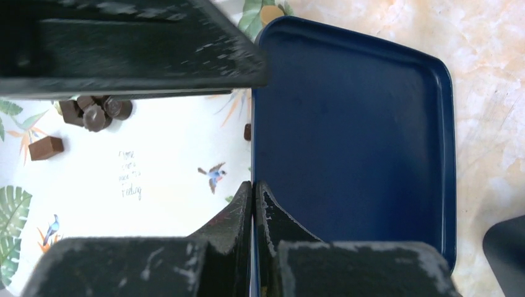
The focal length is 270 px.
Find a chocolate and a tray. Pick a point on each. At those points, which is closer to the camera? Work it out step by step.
Chocolate: at (48, 146), depth ~ 31.4 cm
Tray: at (354, 159), depth ~ 18.8 cm
Comparison: 18.8 < 31.4
Closer: tray
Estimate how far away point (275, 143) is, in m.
0.162
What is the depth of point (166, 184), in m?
0.291
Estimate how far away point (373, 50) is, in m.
0.205
